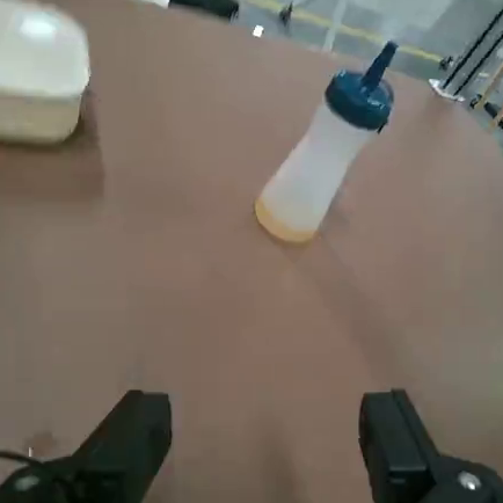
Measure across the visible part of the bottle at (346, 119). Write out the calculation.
Actual span ≈ 19.8 cm
Edges: (274, 236), (395, 43)
Span in pixels = sqrt((395 - 274)^2 + (236 - 43)^2) = 228 px
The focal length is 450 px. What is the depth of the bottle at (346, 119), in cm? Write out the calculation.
Depth = focal length * actual span / span in pixels = 450 * 19.8 / 228 = 39.1 cm
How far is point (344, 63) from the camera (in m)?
0.77
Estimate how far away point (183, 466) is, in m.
0.28
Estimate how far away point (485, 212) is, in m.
0.66
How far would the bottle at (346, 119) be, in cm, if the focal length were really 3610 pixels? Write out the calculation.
Depth = focal length * actual span / span in pixels = 3610 * 19.8 / 228 = 313.5 cm
